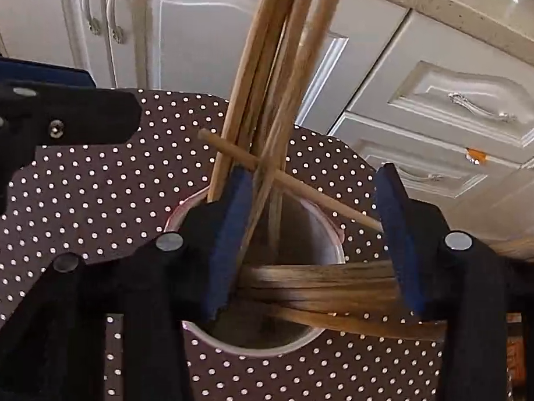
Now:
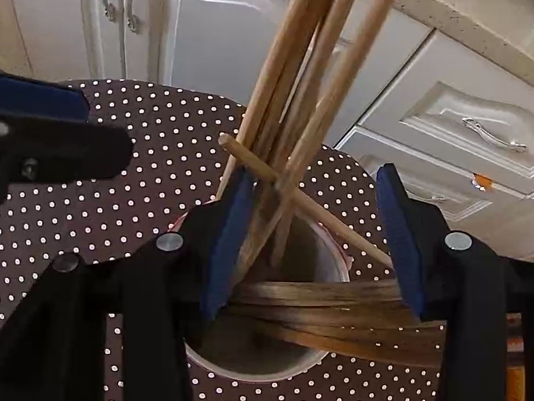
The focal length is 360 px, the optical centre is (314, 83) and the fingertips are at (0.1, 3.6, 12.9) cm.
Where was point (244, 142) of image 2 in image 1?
[229, 134]
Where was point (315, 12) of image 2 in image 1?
[283, 4]
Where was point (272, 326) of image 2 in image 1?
[269, 306]
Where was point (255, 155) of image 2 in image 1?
[237, 145]
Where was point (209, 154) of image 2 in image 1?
[203, 151]
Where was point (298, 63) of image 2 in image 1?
[272, 54]
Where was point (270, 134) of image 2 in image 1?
[252, 124]
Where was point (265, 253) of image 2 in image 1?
[260, 231]
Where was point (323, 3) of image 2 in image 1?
out of view
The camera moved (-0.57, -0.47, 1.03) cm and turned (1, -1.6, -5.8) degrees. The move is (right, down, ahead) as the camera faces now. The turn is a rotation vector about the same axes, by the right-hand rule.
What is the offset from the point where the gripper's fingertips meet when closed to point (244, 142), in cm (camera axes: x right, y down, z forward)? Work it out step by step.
Match in image 1: (229, 134)
Lens distortion: small
Corrected for the turn = (229, 134) rotated by (-1, 1.6, 5.8) degrees = (234, 132)
Shift in x = 234 - 244 = -10 px
Pixels from centre = 234 - 314 = -80 px
Depth = (focal length × move right - pixels from centre × move ahead) / shift = (360 × (-0.57) - (-80) × 1.03) / (-10) = (-205.2 - (-82.4)) / (-10) = -122.8 / (-10) = 12.3 cm
Right of the camera = (x - centre x) × depth / focal length = (244 - 314) × 12.3 / 360 = -2.4 cm
Down from the camera = (y - centre y) × depth / focal length = (142 - 83) × 12.3 / 360 = 2.0 cm
From the fingertips = (right, down, depth) - fingertips = (-2.4, 2.0, 12.3) - (0.1, 3.6, 12.9) = (-2.5, -1.6, -0.6) cm
Is that point where the fingertips would close? maybe
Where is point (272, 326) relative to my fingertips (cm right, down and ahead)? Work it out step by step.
Match in image 1: (269, 306)
Lens distortion: too large to triangulate
Depth ≈ 12.7 cm
Right of the camera ≈ -1.8 cm
Down from the camera ≈ 10.4 cm
From the fingertips = (right, down, depth) - fingertips = (-1.8, 10.4, 12.7) - (0.1, 3.6, 12.9) = (-1.9, 6.8, -0.2) cm
Is that point where the fingertips would close? no
